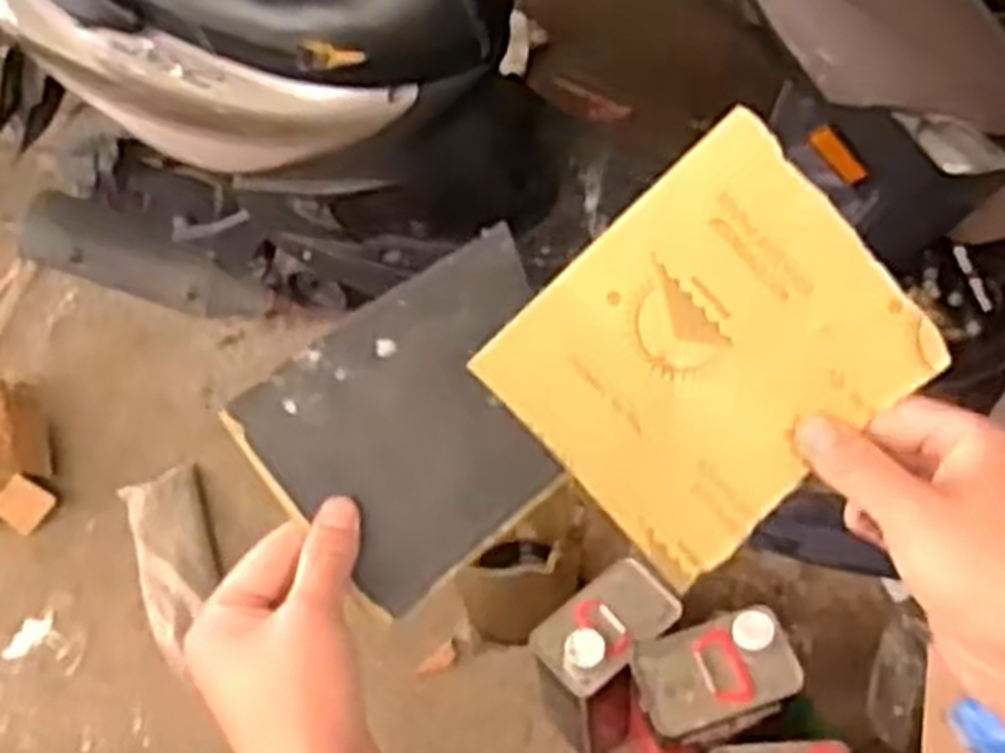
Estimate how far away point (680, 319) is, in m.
0.42
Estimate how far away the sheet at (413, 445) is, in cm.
48.9
